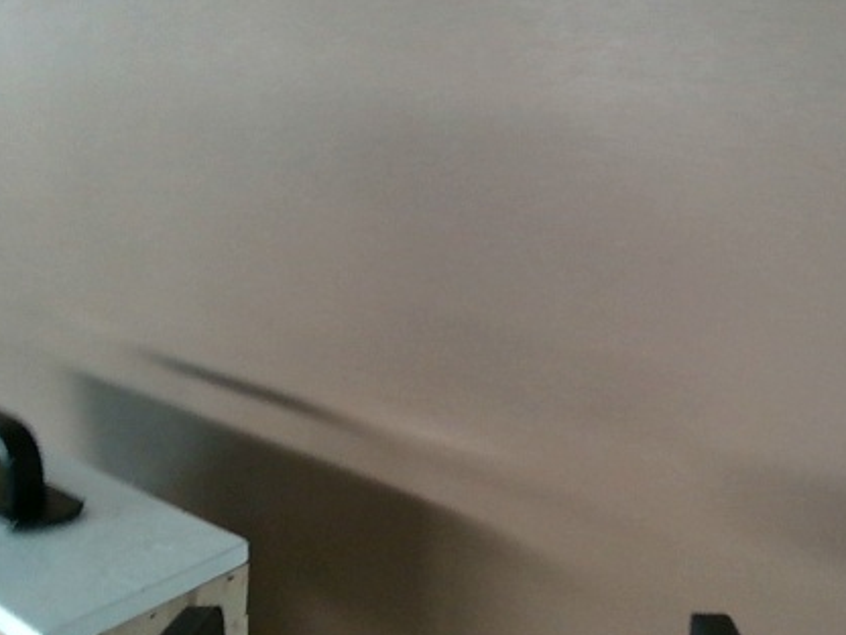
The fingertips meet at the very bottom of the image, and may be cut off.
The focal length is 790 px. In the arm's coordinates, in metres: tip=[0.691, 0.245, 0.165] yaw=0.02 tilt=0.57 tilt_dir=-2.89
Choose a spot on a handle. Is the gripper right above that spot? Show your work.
Handle: pixel (25, 501)
Spot straight below the gripper: (707, 411)
Offset right in the picture ≈ -0.216 m
Offset up in the picture ≈ -0.031 m
Picture right, in the arm's axes = (cos(yaw), sin(yaw)) = (cos(0.02), sin(0.02)) = (1.000, 0.020)
Picture up, in the arm's axes = (-sin(yaw), cos(yaw)) = (-0.020, 1.000)
Move = offset right * picture right + offset up * picture up = -0.216 * (1.000, 0.020) + (-0.031) * (-0.020, 1.000) = (-0.215, -0.035) m
Goal = tip + move = (0.691, 0.245) + (-0.215, -0.035) = (0.476, 0.210) m
Distance to move = sqrt((-0.215)^2 + (-0.035)^2) = 0.218 m
Lined up (within 0.02 m)? 0.218 >= 0.02, so no
